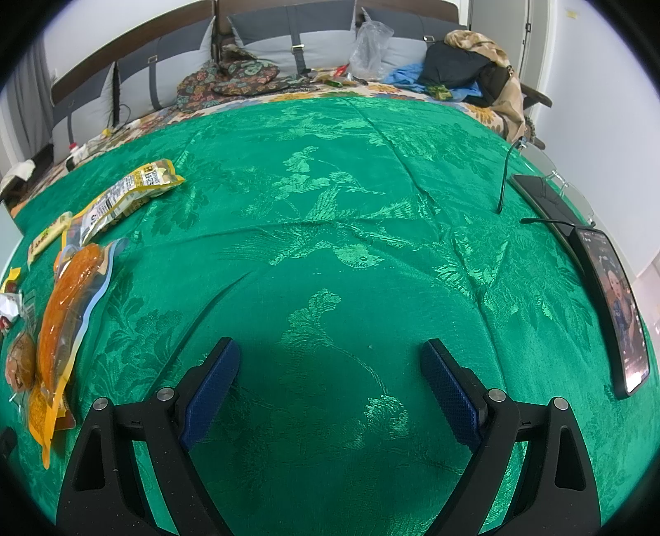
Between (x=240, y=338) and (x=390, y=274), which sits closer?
(x=240, y=338)

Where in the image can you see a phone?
(619, 309)

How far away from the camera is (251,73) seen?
29.33 inches

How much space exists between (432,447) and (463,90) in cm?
116.8

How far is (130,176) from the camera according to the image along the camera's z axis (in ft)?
0.638

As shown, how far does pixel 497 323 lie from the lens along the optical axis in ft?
0.397

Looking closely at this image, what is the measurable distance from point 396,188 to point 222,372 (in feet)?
0.595

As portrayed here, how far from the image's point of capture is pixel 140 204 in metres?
0.197

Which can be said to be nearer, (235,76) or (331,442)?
(331,442)

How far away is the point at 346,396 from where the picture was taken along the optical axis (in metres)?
0.104

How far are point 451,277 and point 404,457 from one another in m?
0.104

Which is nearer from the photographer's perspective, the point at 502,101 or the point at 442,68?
the point at 502,101

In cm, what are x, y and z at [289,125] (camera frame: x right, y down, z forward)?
(-4.9, -19.4, 29.3)

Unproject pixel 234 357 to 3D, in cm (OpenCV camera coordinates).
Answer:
(-4.2, 3.9, 10.7)

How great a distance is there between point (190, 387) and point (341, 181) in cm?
18.4

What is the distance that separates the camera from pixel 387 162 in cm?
22.3

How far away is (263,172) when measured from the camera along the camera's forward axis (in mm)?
217

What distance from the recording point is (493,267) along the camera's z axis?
0.474 ft
